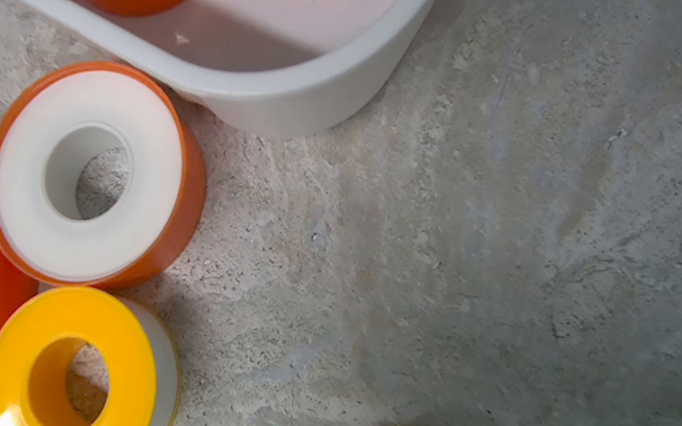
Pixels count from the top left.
As for pixel <449, 129> and pixel <55, 277>, the farther away is pixel <449, 129>.
The vector from pixel <185, 424> to pixel <594, 77> has a length of 6.7 inches.
In camera coordinates, pixel <594, 77> has a depth of 7.7 inches.
Pixel <185, 424> appears at a camera distance of 6.9 inches.
As the crow flies, pixel <449, 129> to pixel <436, 40> is 1.2 inches.
The photo places pixel <436, 40> at a depth of 7.9 inches.
